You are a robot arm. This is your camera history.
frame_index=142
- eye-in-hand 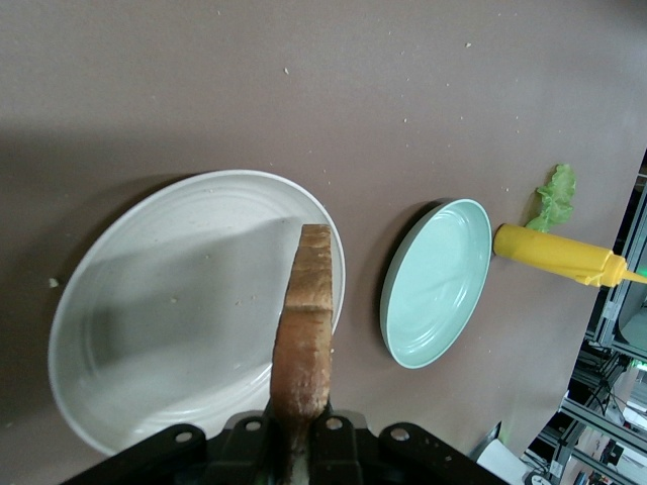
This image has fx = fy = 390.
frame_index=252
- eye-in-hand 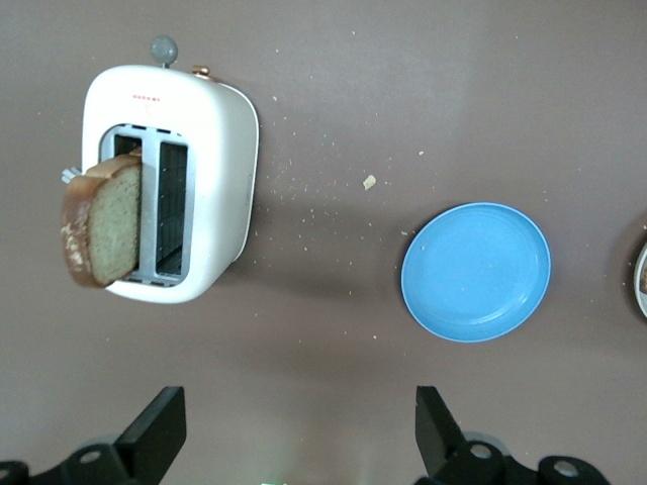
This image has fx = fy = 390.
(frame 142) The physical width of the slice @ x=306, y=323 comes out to 1.9 centimetres.
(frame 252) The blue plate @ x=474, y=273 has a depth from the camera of 53.7 centimetres.
